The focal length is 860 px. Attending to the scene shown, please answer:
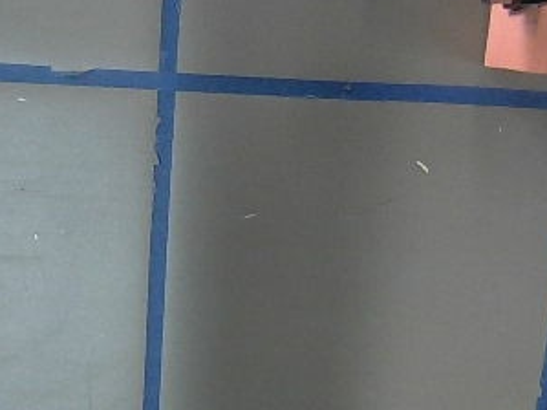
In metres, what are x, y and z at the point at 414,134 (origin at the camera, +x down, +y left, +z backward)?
(-0.040, -0.079, -0.493)

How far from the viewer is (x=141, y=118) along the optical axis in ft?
1.56

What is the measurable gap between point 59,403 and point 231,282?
128mm

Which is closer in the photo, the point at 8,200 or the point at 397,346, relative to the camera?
the point at 8,200

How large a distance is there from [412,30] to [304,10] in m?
0.06

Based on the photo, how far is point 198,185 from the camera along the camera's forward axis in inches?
19.17

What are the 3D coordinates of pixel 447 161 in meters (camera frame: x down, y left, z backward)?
(-0.024, -0.098, -0.498)

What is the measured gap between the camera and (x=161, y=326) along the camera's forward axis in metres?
0.50

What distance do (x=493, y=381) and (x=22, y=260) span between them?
292 mm

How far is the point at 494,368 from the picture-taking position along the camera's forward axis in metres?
0.53

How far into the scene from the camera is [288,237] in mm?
498

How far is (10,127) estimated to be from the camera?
46.9 centimetres

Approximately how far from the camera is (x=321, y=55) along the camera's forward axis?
0.48m

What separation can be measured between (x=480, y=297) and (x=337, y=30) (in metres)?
0.18

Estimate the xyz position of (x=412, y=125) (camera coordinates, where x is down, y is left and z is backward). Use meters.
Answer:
(-0.045, -0.078, -0.492)

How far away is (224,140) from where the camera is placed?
483 millimetres

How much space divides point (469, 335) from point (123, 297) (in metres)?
0.21

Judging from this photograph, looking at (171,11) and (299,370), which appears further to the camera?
(299,370)

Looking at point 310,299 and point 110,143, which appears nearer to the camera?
point 110,143

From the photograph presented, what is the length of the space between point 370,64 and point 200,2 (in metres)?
0.10

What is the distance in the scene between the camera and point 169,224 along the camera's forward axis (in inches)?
19.28
